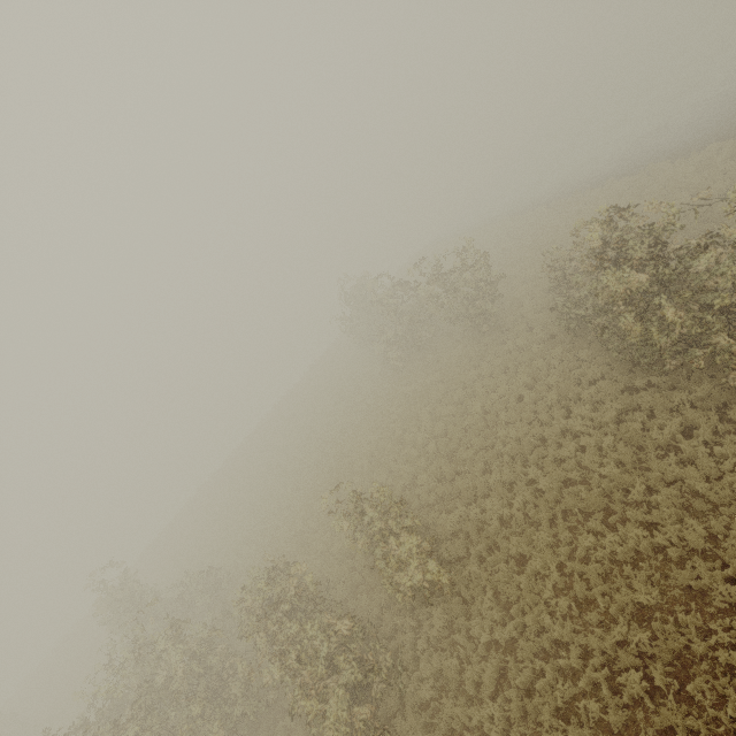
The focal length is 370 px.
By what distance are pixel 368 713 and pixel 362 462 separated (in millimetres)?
11780

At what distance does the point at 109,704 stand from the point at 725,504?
71.4 ft

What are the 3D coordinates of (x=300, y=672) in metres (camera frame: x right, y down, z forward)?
(-1.94, 8.76, 10.59)

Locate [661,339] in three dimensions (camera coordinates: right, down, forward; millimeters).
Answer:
(8165, -783, 10227)

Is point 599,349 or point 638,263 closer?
point 638,263

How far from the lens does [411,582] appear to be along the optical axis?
11.7 metres

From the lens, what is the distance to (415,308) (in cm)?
2441

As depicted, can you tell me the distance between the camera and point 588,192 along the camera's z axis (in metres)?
25.4

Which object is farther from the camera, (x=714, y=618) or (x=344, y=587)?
(x=344, y=587)

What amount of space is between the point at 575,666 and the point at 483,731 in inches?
117

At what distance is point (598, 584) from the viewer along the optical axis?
9688 millimetres

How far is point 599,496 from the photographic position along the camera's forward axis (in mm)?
11211

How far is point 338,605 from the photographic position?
13.5 meters

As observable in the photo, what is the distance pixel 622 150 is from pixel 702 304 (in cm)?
2443

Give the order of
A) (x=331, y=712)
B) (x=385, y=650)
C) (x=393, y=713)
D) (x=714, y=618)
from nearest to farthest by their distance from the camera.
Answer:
(x=714, y=618), (x=331, y=712), (x=393, y=713), (x=385, y=650)

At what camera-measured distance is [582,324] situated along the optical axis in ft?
54.7

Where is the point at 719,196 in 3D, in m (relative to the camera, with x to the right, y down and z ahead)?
(16.17, -7.91, 16.94)

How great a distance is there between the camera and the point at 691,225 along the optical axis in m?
16.1

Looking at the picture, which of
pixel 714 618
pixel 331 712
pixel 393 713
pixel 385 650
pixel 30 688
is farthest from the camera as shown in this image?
pixel 30 688

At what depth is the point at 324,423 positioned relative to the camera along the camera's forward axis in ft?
92.8

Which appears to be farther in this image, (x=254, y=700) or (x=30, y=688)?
(x=30, y=688)
